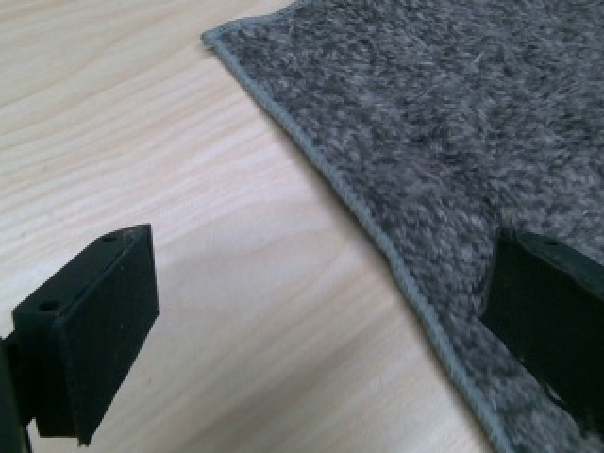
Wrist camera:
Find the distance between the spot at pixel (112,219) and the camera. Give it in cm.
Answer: 14.8
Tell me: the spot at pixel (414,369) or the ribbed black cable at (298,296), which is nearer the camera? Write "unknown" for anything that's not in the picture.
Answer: unknown
